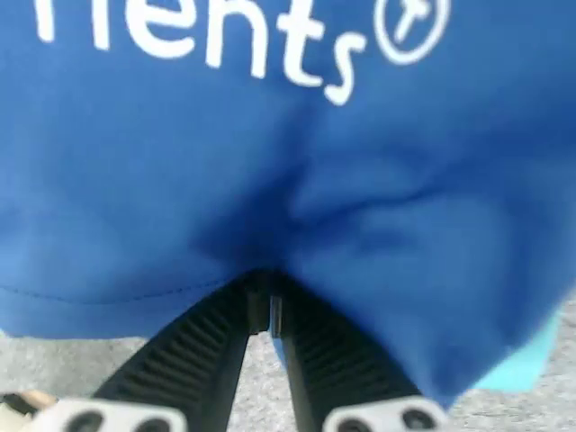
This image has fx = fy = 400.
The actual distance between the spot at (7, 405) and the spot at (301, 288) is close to 24.1 cm.
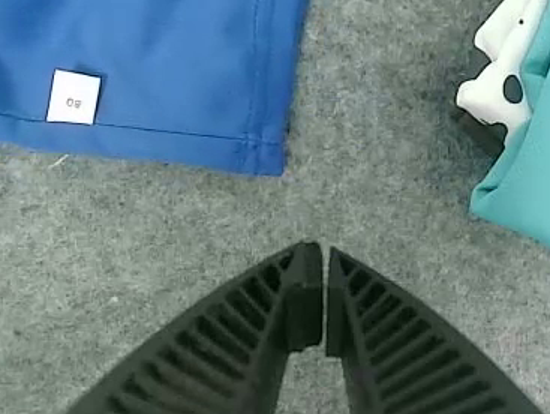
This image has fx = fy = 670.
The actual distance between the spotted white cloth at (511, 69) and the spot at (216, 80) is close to 10.5 cm.
